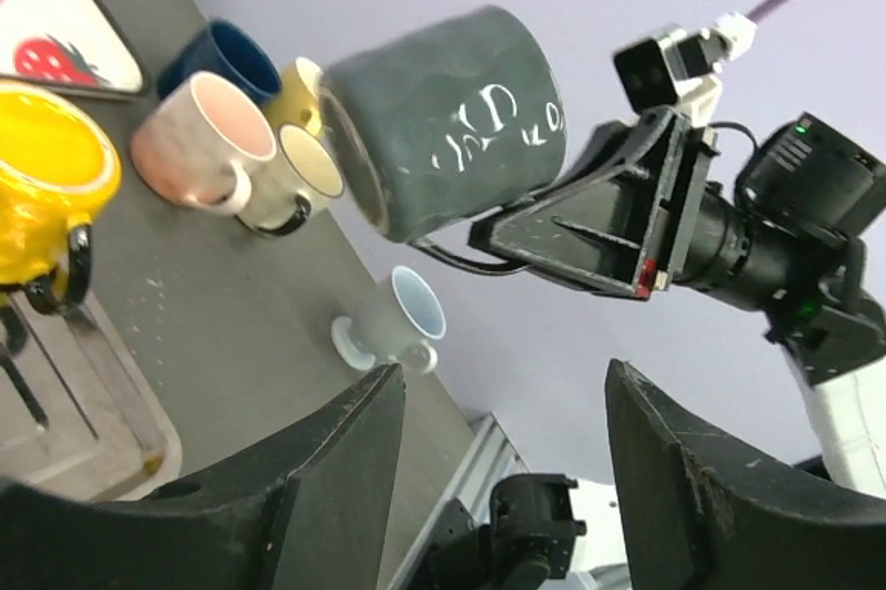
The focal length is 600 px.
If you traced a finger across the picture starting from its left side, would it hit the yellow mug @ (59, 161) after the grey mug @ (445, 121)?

No.

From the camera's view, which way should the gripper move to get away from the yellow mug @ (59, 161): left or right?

Right.

